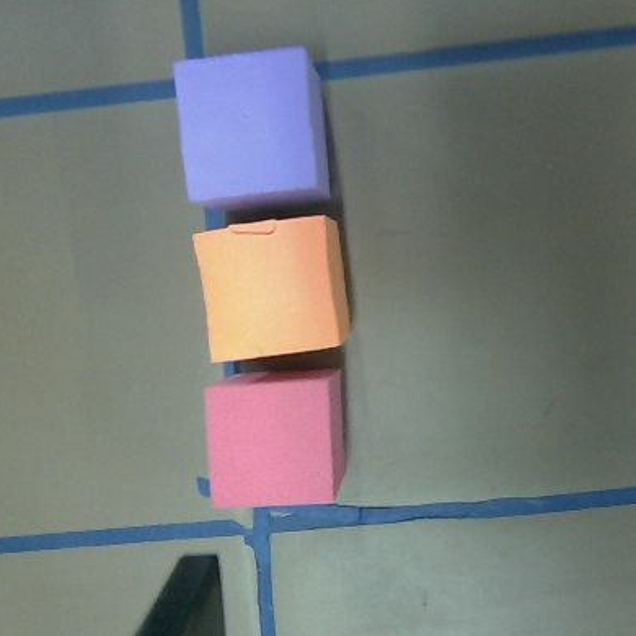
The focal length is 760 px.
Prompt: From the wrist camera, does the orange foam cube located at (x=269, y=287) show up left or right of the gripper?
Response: Left

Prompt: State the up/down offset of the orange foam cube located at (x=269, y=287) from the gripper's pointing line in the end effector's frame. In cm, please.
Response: 3.9 cm up

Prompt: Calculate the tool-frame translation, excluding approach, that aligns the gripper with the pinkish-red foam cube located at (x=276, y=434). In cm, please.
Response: 7.3 cm to the left / 3.0 cm down

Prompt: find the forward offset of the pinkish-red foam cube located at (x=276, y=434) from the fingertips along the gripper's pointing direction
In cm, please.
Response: 19.8 cm

